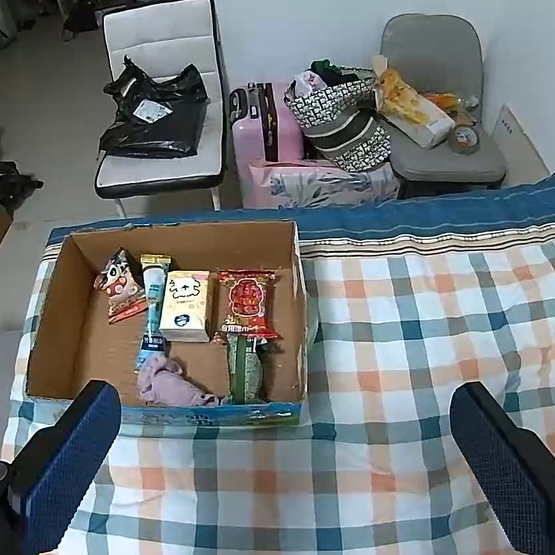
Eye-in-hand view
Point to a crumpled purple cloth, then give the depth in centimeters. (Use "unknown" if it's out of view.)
(171, 381), 49cm
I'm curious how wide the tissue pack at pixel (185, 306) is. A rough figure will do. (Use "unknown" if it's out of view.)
Just about 7cm.
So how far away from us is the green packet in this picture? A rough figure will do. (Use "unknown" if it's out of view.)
Its depth is about 48cm.
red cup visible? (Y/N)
N
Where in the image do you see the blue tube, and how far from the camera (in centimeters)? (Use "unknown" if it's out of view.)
(152, 315), 55cm
